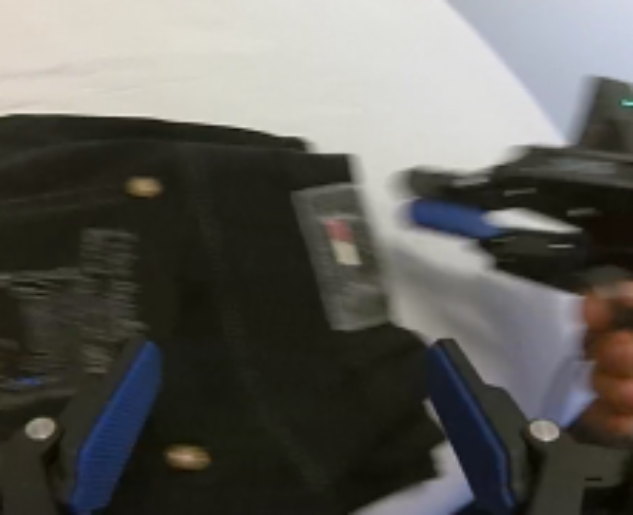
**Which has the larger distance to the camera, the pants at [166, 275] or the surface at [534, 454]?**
the pants at [166, 275]

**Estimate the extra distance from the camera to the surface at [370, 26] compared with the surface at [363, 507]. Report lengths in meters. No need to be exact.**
0.25 m

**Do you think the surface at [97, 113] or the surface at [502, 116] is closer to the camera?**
the surface at [97, 113]

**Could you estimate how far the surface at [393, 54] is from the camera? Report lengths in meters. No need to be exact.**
0.44 m

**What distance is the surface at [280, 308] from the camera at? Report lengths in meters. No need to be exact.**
0.24 m

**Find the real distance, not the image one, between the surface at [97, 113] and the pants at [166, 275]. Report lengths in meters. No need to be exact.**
0.14 m

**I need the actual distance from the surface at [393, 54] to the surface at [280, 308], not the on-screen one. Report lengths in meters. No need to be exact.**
0.34 m

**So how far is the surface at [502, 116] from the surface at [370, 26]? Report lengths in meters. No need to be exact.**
0.19 m

